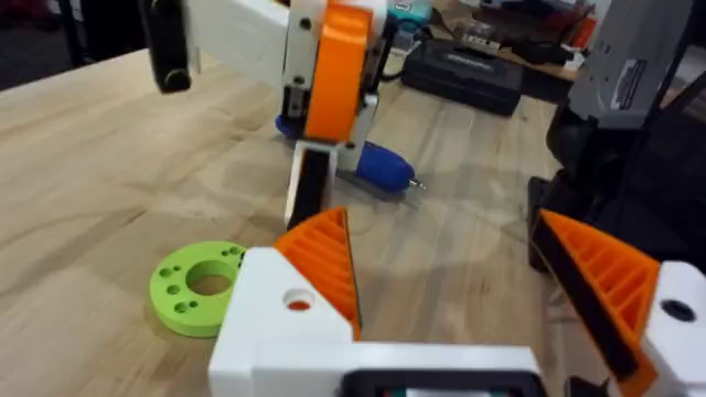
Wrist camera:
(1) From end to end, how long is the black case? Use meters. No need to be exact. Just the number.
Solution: 0.21
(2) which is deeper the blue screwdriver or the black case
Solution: black case
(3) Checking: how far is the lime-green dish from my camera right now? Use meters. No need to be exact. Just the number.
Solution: 0.33
